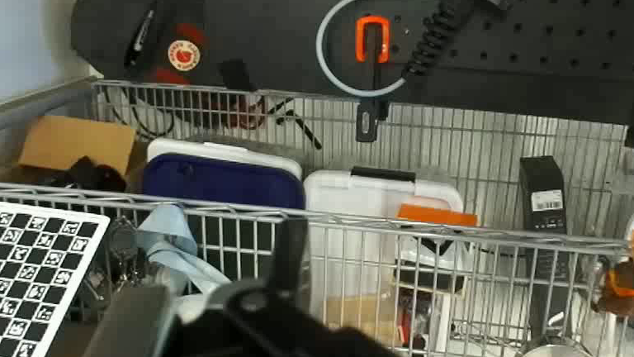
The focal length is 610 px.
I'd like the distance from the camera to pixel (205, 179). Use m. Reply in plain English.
Close to 1.159 m.
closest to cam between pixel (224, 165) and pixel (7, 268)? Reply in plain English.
The closer one is pixel (7, 268).
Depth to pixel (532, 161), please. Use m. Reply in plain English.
Maybe 1.176 m.
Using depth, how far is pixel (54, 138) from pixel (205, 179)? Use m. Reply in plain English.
That's roughly 0.356 m.
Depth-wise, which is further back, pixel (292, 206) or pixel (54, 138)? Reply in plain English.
Pixel (54, 138) is the more distant one.
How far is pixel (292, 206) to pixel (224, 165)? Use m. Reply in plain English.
Looks like 0.158 m.
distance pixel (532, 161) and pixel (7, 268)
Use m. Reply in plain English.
Looks like 0.913 m.
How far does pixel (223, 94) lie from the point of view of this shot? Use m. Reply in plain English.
About 1.423 m from the camera.
